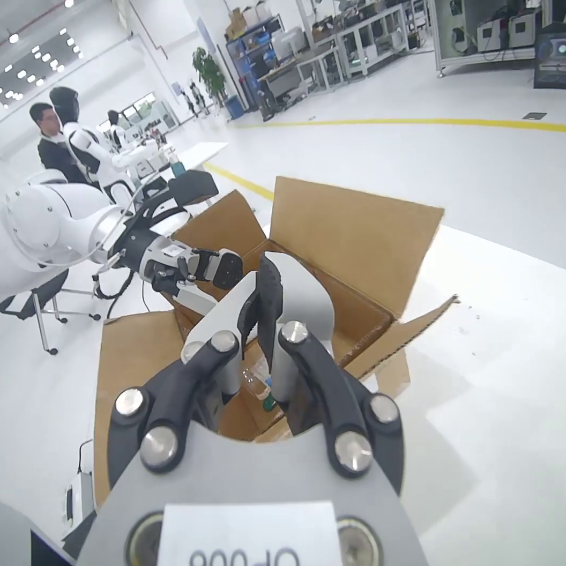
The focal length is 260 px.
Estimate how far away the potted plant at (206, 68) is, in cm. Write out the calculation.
Actual span: about 112.9 cm
Edge pixels: (196, 49), (224, 101)
Span in the image = sqrt((224 - 196)^2 + (101 - 49)^2) = 59 px
Depth = focal length * actual span / span in the image = 260 * 112.9 / 59 = 497.5 cm
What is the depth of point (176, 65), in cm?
525.3
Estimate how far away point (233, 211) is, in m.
0.46
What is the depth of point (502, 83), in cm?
205.7
